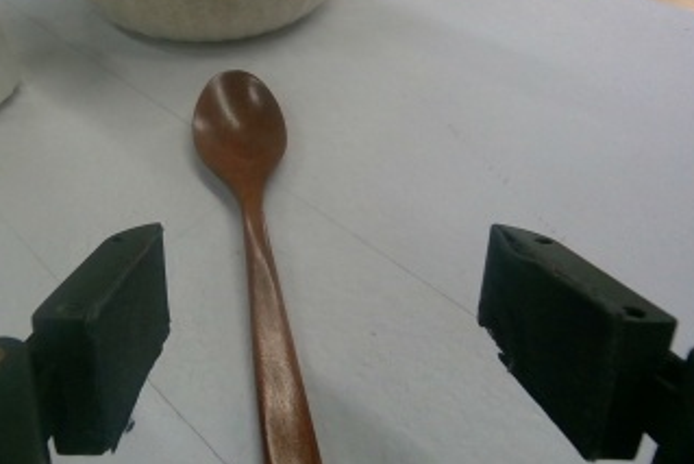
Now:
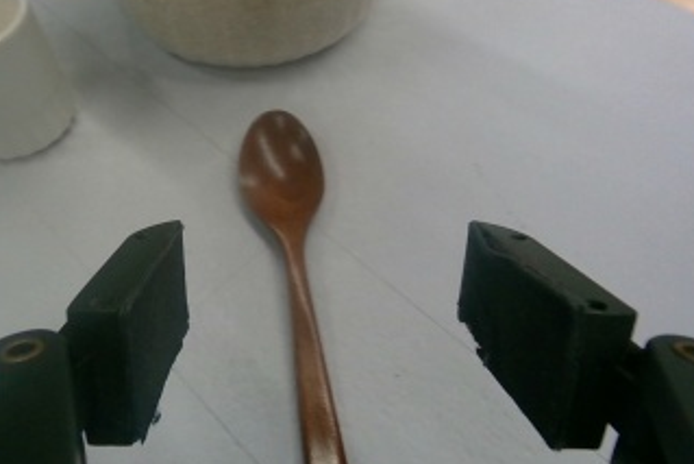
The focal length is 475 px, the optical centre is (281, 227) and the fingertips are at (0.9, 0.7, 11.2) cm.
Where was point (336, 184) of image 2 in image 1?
[300, 145]
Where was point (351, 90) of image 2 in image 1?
[315, 62]
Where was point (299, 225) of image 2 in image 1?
[256, 179]
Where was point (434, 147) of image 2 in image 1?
[405, 111]
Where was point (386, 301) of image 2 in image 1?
[357, 256]
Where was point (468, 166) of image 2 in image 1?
[443, 128]
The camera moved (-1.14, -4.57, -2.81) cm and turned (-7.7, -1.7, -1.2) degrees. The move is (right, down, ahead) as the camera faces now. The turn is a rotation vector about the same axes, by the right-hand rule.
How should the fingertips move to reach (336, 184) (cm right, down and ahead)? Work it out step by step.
In image 1: (300, 145)
Lens distortion: small
With the camera's turn undone = (300, 145) rotated by (7.7, 1.7, 1.2) degrees = (317, 78)
Shift in y = 78 - 184 = -106 px
Pixels from centre = 78 - 227 = -149 px
Depth = (focal length * move down - pixels from centre * move ahead) / shift = (475 * (-4.57) - (-149) * (-2.81)) / (-106) = (-2170.75 - 418.69) / (-106) = -2589.44 / (-106) = 24.4 cm
Right of the camera = (x - centre x) * depth / focal length = (336 - 281) * 24.4 / 475 = 2.8 cm
Down from the camera = (y - centre y) * depth / focal length = (184 - 227) * 24.4 / 475 = -2.2 cm
Offset = (right, down, depth) - fingertips = (2.8, -2.2, 24.4) - (0.9, 0.7, 11.2) = (1.9, -2.9, 13.2) cm
Between the fingers? no
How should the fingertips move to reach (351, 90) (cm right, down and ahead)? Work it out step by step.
In image 1: (315, 62)
Lens distortion: small
With the camera's turn undone = (315, 62) rotated by (7.7, 1.7, 1.2) degrees = (336, -13)
Shift in y = -13 - 90 = -103 px
Pixels from centre = -13 - 227 = -240 px
Depth = (focal length * move down - pixels from centre * move ahead) / shift = (475 * (-4.57) - (-240) * (-2.81)) / (-103) = (-2170.75 - 674.4) / (-103) = -2845.15 / (-103) = 27.6 cm
Right of the camera = (x - centre x) * depth / focal length = (351 - 281) * 27.6 / 475 = 4.1 cm
Down from the camera = (y - centre y) * depth / focal length = (90 - 227) * 27.6 / 475 = -8.0 cm
Offset = (right, down, depth) - fingertips = (4.1, -8.0, 27.6) - (0.9, 0.7, 11.2) = (3.2, -8.7, 16.4) cm
Between the fingers? no
